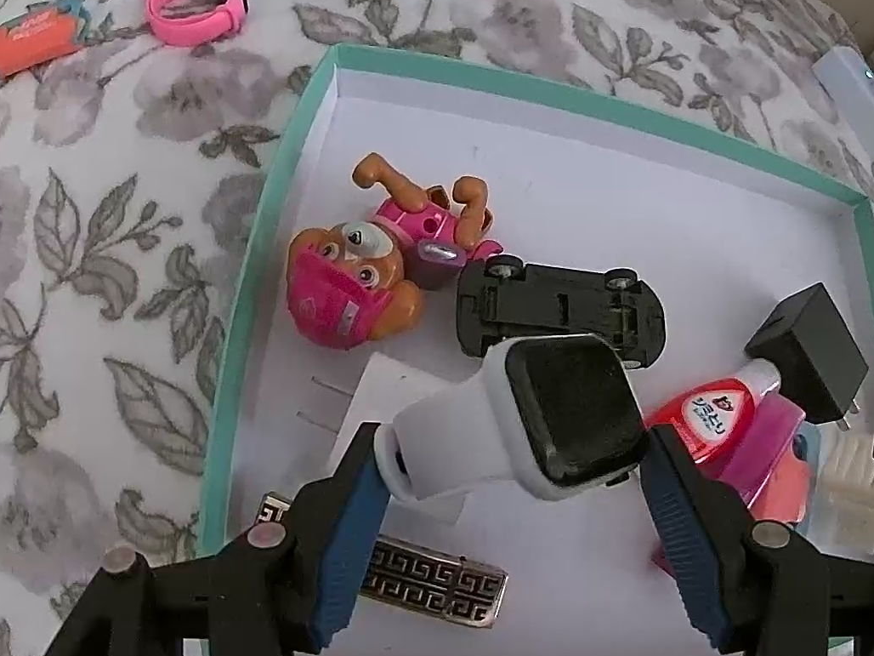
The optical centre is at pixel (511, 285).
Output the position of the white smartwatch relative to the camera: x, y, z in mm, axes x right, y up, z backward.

[7, -21, -95]

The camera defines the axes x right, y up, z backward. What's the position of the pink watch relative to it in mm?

[-141, 139, -201]

